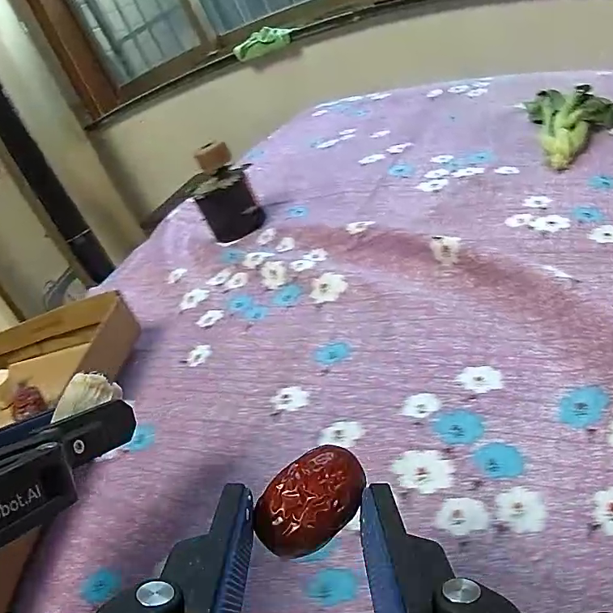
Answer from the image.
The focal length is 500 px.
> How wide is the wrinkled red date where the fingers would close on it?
around 21 millimeters
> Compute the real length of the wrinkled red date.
around 32 millimeters
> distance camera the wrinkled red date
around 116 millimeters
